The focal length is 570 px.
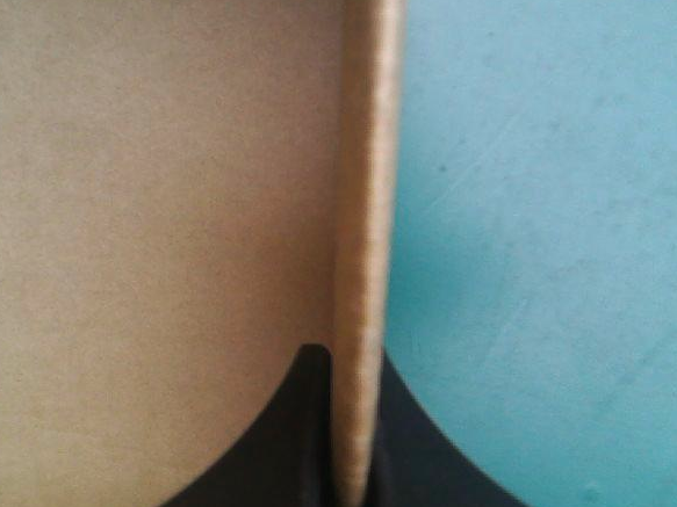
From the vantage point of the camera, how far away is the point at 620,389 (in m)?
0.178

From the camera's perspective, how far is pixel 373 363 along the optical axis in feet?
0.355

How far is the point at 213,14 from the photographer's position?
0.490ft

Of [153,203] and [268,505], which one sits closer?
[268,505]

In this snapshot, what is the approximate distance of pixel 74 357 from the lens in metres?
0.173

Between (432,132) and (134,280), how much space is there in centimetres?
9.6

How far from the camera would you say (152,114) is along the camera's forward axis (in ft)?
0.510

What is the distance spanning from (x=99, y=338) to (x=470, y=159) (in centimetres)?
12.1

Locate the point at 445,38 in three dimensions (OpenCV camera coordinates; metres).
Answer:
(0.030, -0.060, 0.160)

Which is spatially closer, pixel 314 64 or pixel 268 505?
pixel 268 505

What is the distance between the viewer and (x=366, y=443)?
8.5cm

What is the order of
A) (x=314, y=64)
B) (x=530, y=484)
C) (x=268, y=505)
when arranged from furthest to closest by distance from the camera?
(x=530, y=484), (x=314, y=64), (x=268, y=505)

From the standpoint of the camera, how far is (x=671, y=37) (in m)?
0.157

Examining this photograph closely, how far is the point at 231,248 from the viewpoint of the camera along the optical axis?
0.163 metres

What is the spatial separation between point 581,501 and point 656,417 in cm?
3.6

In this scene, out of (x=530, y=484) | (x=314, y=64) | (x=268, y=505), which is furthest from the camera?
(x=530, y=484)

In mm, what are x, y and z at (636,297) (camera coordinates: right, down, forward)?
(88, 13, 172)

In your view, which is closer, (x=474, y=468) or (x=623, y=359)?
(x=474, y=468)

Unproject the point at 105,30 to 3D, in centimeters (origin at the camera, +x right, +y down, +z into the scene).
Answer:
(-6.2, -5.9, 15.2)

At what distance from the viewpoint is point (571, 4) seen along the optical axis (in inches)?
6.15

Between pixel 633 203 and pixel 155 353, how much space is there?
0.479 feet

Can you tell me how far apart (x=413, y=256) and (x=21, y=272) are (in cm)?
11.5

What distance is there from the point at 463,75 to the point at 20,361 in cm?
15.5
